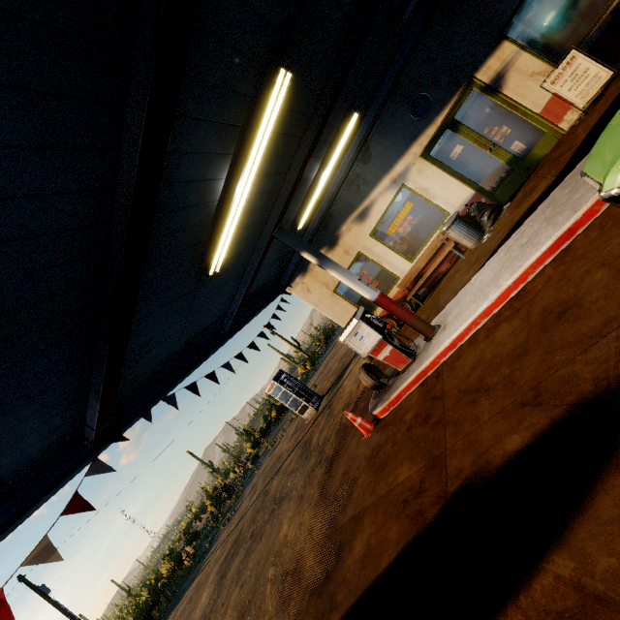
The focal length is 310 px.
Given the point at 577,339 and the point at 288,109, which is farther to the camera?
the point at 288,109

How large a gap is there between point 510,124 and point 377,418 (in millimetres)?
7685

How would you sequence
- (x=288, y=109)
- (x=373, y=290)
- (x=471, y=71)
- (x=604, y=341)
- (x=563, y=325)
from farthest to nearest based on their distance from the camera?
(x=471, y=71) > (x=373, y=290) > (x=288, y=109) > (x=563, y=325) > (x=604, y=341)

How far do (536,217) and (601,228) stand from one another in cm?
154

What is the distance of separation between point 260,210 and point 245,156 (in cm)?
177

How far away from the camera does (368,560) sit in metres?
4.00

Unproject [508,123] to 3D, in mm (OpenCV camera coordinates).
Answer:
(4780, -4500, 7480)

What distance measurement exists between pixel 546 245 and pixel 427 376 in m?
2.85

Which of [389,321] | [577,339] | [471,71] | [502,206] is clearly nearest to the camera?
[577,339]

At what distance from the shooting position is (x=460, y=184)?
27.0 feet

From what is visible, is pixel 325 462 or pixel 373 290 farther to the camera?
pixel 325 462

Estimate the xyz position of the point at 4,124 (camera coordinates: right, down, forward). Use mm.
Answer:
(-1726, -1048, 1751)

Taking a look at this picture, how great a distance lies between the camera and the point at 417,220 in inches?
354

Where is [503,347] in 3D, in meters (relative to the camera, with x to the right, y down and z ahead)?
(2.60, 0.50, 4.18)

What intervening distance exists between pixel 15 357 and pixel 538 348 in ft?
17.5

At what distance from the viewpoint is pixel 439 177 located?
8.34 m

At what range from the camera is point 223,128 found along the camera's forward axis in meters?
3.43

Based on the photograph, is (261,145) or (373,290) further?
(373,290)

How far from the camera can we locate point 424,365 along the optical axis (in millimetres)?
5785

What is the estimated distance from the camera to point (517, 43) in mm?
6801

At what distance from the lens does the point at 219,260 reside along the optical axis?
4.97 metres

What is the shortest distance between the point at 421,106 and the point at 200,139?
695 centimetres

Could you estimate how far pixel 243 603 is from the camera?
741 cm
